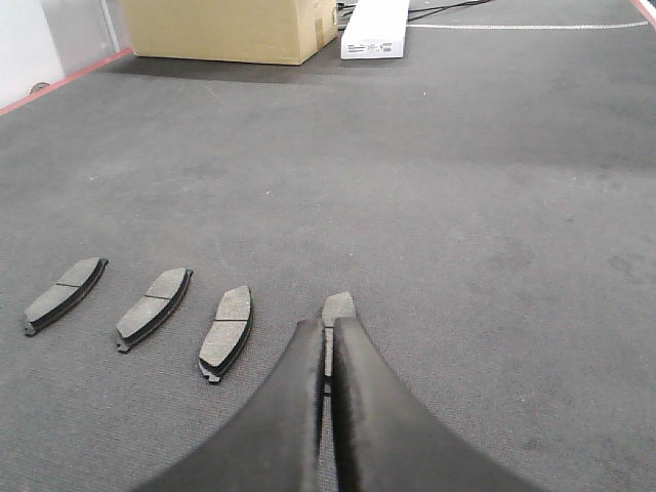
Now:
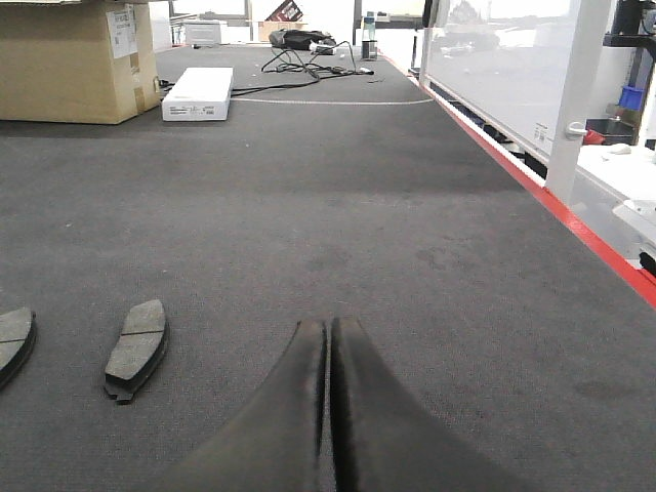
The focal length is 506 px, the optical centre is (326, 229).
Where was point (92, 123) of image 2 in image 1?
[278, 64]
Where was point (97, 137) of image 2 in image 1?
[283, 82]
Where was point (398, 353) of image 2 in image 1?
[580, 386]
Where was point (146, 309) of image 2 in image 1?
[339, 301]
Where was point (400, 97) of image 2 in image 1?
[604, 17]
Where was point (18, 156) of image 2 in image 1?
[220, 105]
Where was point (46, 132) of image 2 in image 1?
[239, 75]
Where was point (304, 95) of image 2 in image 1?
[488, 16]
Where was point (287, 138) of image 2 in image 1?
[468, 84]
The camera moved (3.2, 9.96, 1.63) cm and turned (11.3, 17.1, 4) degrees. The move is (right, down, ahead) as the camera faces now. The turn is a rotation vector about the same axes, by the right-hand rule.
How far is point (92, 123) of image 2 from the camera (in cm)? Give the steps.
In image 1: (278, 64)
Lens distortion: small
With the camera's turn undone = (278, 64) rotated by (-11.3, -17.1, -4) degrees = (113, 170)
Shift in y = 170 - 123 = 47 px
Pixels from centre = 170 - 229 = -59 px
Depth = (focal length · move down - pixels from centre · move ahead) / shift = (506 · 9.96 - (-59) · 1.63) / 47 = (5039.76 - (-96.17)) / 47 = 5135.93 / 47 = 109.3 cm
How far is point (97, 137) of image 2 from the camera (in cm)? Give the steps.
In image 1: (283, 82)
Lens distortion: small
With the camera's turn undone = (283, 82) rotated by (-11.3, -17.1, -4) degrees = (119, 188)
Shift in y = 188 - 137 = 51 px
Pixels from centre = 188 - 229 = -41 px
Depth = (focal length · move down - pixels from centre · move ahead) / shift = (506 · 9.96 - (-41) · 1.63) / 51 = (5039.76 - (-66.83)) / 51 = 5106.59 / 51 = 100.1 cm
